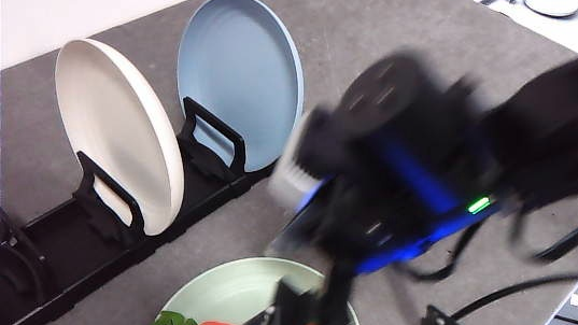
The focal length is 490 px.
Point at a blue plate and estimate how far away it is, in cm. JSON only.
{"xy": [238, 61], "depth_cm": 59.1}
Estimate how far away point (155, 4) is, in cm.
84.0
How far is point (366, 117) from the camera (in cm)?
24.0
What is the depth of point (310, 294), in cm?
35.1
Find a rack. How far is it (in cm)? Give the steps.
Pixel: (58, 256)
Edges: (82, 177), (138, 261)
Size in pixels = √((138 - 82)² + (261 - 177)²) = 101 px
Real size ≈ 11.9 cm
Distance = focal length · real size / size in pixels = 490 · 11.9 / 101 = 57.7 cm
